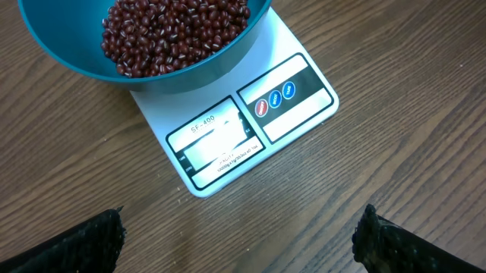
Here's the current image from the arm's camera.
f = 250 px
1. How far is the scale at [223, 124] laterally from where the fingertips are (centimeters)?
1.7 cm left
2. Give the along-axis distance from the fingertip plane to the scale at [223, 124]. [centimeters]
12.4 cm
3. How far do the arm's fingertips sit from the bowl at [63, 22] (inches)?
7.5 in
